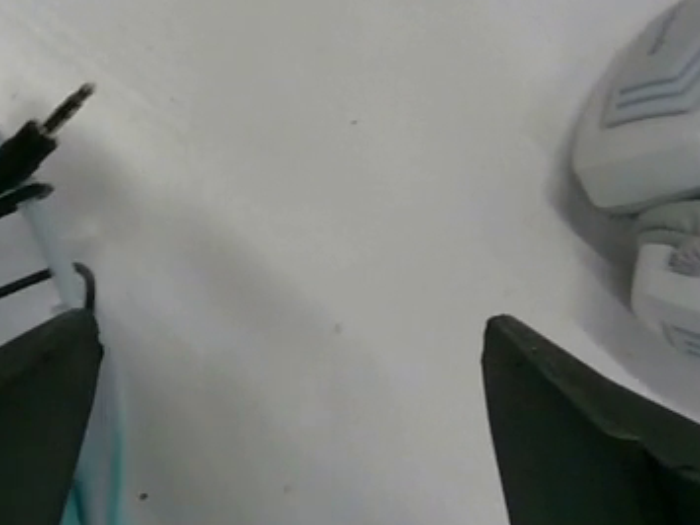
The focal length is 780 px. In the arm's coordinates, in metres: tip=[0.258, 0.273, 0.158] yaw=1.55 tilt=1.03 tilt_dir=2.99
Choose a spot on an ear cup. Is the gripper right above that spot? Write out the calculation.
Ear cup: pixel (669, 225)
Spot straight below the gripper: (220, 336)
Offset right in the image ≈ 0.145 m
Offset up in the image ≈ 0.037 m
Image right, in the arm's axes = (cos(yaw), sin(yaw)) = (cos(1.55), sin(1.55)) = (0.021, 1.000)
Image up, in the arm's axes = (-sin(yaw), cos(yaw)) = (-1.000, 0.021)
Move = offset right × image right + offset up × image up = 0.145 × (0.021, 1.000) + 0.037 × (-1.000, 0.021) = (-0.034, 0.146) m
Target = tip + move = (0.258, 0.273) + (-0.034, 0.146) = (0.224, 0.419) m
Length of the move = √((-0.034)² + 0.146²) = 0.150 m
Lined up (within 0.02 m)? 0.150 ≥ 0.02, so no
